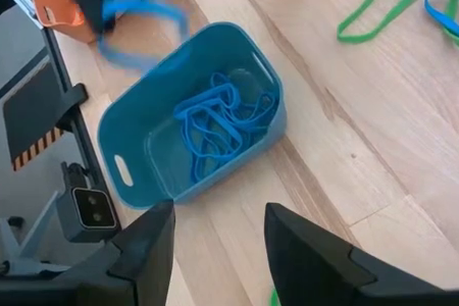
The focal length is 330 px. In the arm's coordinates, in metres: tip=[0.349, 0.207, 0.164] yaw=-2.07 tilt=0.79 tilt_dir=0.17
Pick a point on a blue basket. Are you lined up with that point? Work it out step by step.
Blue basket: at (190, 114)
Spot straight below the gripper: (322, 225)
Gap right in the image ≈ -0.102 m
Gap up in the image ≈ 0.100 m
Image right, in the arm's axes = (cos(yaw), sin(yaw)) = (cos(-2.07), sin(-2.07)) = (-0.479, -0.878)
Image up, in the arm's axes = (-sin(yaw), cos(yaw)) = (0.878, -0.479)
Move = gap right × image right + gap up × image up = -0.102 × (-0.479, -0.878) + 0.100 × (0.878, -0.479) = (0.137, 0.042) m
New position = tip + move = (0.349, 0.207) + (0.137, 0.042) = (0.486, 0.249) m
Length of the move = √(0.137² + 0.042²) = 0.143 m
Lined up (within 0.02 m)? 0.143 ≥ 0.02, so no
